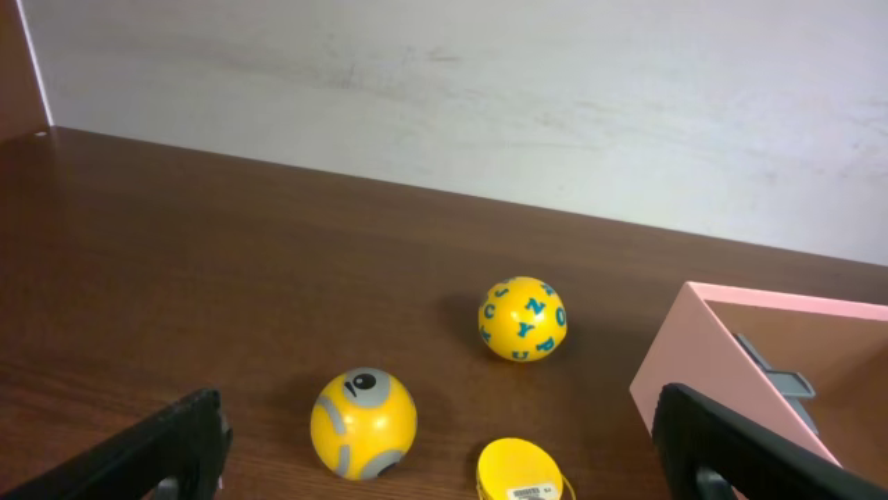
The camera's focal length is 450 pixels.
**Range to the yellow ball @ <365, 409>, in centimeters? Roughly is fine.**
Its depth is about 23 cm.

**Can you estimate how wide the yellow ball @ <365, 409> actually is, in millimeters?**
About 56 mm.

